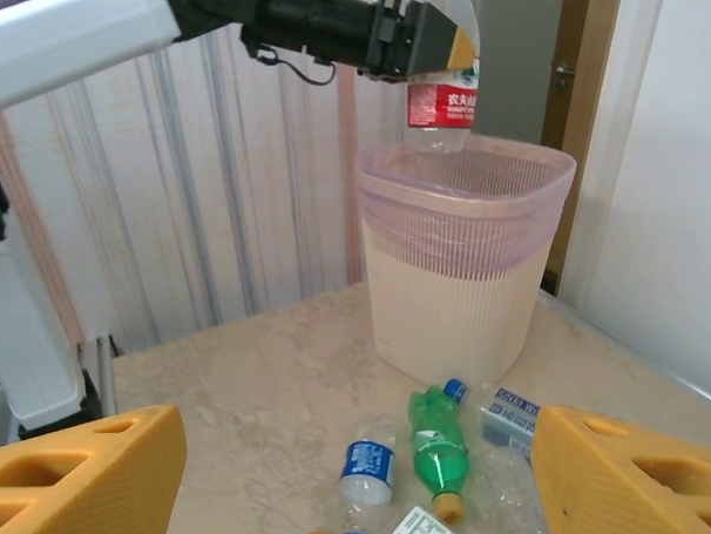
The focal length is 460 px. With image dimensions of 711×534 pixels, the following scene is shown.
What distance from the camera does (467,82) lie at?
1.418 ft

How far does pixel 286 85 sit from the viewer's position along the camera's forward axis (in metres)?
0.76

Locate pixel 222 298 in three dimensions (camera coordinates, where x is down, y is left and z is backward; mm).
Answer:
(60, 251, -871)

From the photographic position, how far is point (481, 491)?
519 mm

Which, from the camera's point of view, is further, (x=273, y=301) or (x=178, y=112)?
(x=273, y=301)

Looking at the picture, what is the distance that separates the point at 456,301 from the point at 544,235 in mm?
129

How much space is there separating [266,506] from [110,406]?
0.958ft

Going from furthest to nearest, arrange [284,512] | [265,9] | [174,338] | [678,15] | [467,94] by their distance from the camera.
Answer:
1. [174,338]
2. [678,15]
3. [284,512]
4. [467,94]
5. [265,9]

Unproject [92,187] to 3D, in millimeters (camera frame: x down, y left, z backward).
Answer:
(-120, 397, -690)

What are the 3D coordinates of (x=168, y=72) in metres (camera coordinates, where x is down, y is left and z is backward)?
(-0.287, 0.276, -0.672)

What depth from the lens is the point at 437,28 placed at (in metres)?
0.39

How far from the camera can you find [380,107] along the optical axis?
0.86 metres

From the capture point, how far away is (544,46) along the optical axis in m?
2.08

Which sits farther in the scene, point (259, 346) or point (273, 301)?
point (273, 301)

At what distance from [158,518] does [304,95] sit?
775 mm

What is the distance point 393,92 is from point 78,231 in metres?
0.59

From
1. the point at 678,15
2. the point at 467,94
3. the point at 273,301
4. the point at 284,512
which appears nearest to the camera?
the point at 467,94

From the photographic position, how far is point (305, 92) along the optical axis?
2.558 ft

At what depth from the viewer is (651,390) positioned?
2.114 feet

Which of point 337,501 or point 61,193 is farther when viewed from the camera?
point 61,193

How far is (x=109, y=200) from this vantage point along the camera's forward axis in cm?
70.8

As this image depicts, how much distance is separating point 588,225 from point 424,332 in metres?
0.43

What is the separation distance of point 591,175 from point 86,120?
32.02 inches
